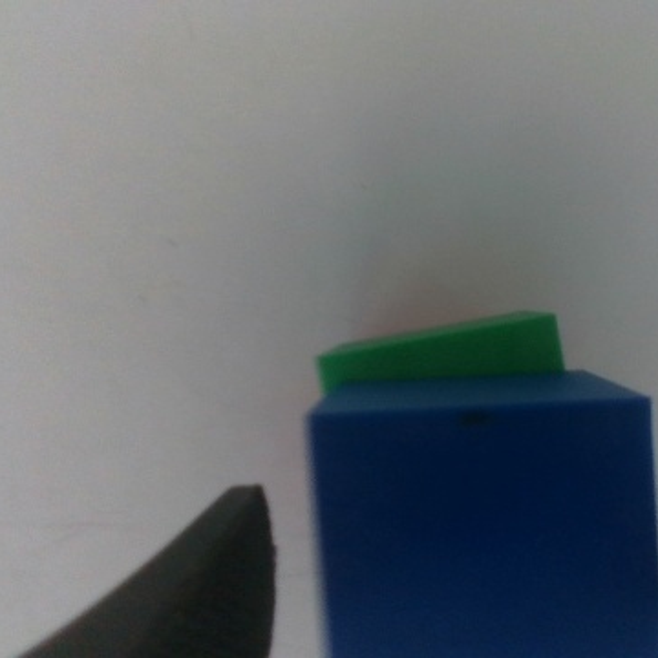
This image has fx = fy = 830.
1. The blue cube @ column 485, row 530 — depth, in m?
0.114
